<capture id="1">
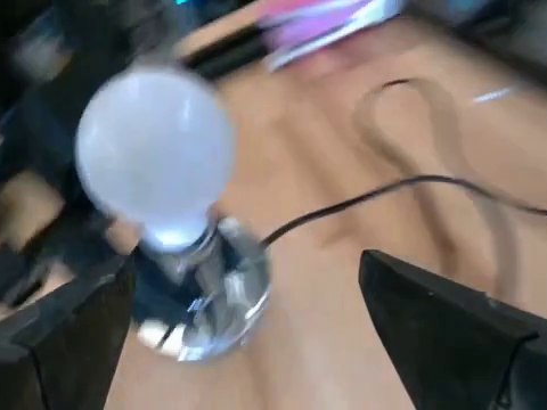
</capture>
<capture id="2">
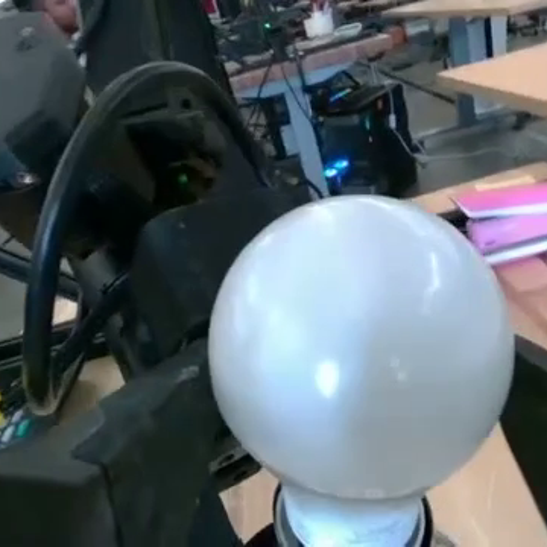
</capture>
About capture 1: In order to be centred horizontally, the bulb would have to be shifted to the right.
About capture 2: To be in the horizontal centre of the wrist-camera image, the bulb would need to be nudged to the left.
